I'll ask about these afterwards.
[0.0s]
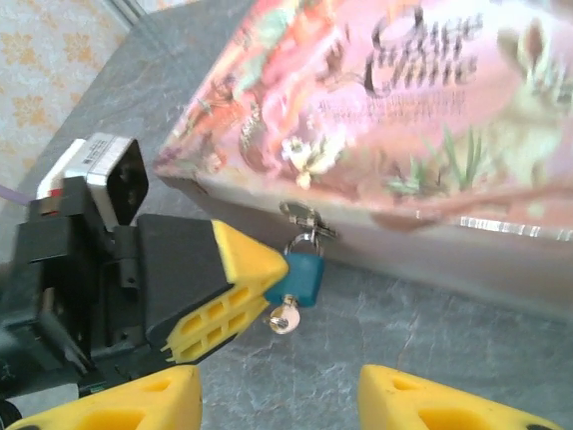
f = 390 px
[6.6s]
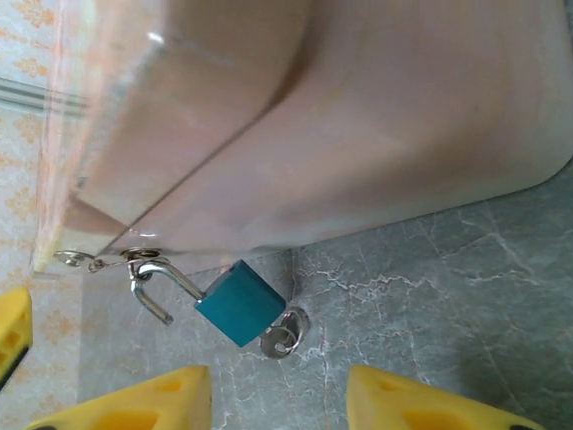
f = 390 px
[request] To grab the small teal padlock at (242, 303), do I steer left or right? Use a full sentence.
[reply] With respect to the fingers, the small teal padlock at (242, 303) is located on the left.
